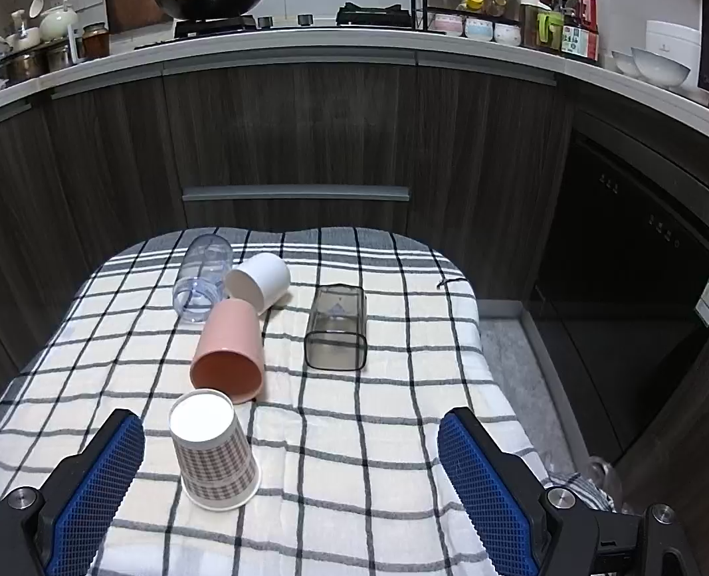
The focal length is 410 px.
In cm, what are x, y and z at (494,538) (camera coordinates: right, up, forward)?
(3.4, -5.6, 7.7)

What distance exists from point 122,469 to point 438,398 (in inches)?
14.82

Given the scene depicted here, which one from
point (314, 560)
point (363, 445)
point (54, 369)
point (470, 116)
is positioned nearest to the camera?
point (314, 560)

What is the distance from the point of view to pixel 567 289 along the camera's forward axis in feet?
3.135

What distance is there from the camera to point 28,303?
819 mm

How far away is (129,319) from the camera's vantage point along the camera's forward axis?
1.625 feet

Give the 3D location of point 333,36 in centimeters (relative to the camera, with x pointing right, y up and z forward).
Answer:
(-2.5, 54.5, 77.0)

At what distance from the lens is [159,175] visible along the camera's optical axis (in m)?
0.962

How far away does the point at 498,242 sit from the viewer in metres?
1.107

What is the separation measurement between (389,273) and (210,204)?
619 millimetres

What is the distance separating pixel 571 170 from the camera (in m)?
0.896

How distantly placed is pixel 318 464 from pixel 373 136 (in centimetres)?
79.0

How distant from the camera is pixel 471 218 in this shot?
1067 millimetres

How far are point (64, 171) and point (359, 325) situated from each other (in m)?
0.992

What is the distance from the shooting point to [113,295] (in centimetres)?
53.9

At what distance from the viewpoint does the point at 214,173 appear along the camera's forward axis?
0.975 meters

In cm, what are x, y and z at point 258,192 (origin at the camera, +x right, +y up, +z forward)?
(-24.1, 24.4, 100.5)

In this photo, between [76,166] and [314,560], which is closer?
[314,560]

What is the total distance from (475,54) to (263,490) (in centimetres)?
92.2

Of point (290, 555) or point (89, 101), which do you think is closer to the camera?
point (290, 555)

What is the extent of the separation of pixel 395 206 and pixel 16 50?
1497mm

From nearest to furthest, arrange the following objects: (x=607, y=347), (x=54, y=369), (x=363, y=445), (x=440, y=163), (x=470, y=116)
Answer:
(x=363, y=445)
(x=54, y=369)
(x=607, y=347)
(x=470, y=116)
(x=440, y=163)
